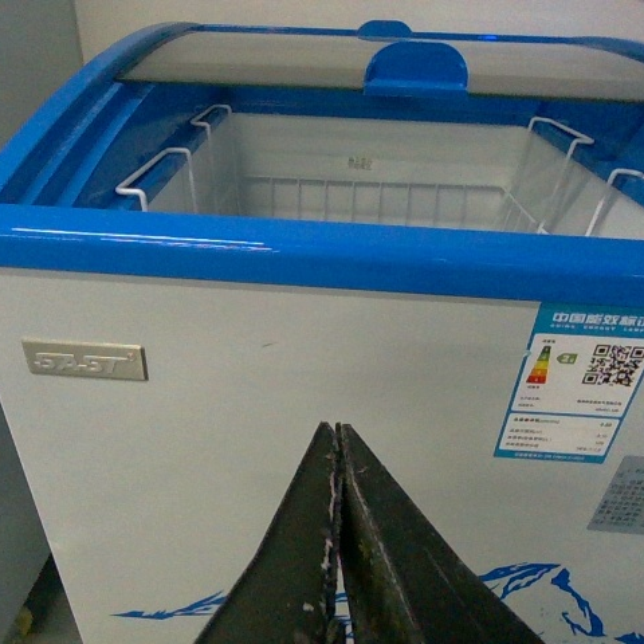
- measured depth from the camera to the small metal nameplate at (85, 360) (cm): 29
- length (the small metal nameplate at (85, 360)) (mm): 68
